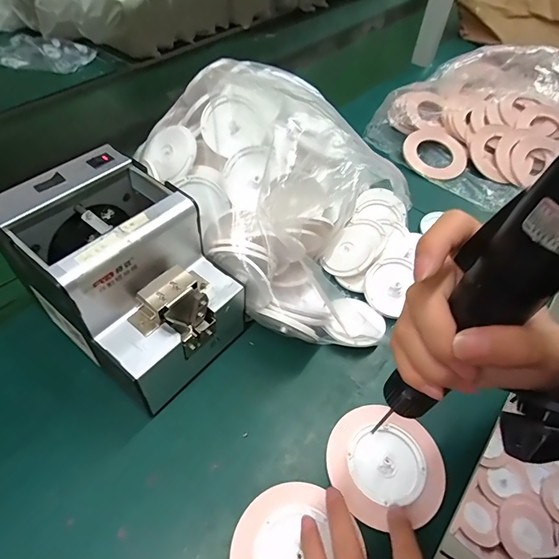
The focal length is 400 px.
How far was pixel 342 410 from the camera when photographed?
0.385 meters

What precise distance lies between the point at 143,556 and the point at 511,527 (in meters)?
0.793

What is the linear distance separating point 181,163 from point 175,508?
0.315 m

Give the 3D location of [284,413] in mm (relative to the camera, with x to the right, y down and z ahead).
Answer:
(5, 126, 378)

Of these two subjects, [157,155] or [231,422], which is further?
[157,155]

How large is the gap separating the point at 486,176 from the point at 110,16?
74.6cm

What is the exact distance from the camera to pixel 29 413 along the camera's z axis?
1.211 ft

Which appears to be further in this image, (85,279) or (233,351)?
(233,351)

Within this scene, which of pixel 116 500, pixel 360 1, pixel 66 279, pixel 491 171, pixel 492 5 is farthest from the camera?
pixel 360 1

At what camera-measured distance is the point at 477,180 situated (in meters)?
0.618

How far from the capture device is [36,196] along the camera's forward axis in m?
0.324

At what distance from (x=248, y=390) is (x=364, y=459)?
0.121m

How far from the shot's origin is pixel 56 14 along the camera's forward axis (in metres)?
0.797

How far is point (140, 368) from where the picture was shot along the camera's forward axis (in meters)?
0.310

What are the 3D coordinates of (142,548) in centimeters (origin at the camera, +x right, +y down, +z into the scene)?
(-10.5, 20.6, 30.7)

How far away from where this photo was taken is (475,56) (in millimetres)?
719

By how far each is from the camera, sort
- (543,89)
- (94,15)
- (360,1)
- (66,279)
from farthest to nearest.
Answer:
(360,1) → (94,15) → (543,89) → (66,279)

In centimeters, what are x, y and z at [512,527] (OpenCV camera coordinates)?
(46.0, 49.1, 79.1)

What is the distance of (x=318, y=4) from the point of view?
3.563 ft

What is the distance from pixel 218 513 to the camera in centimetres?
32.4

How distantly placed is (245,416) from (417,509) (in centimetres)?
16.4

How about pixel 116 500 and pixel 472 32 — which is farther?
pixel 472 32

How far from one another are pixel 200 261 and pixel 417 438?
25.8 centimetres
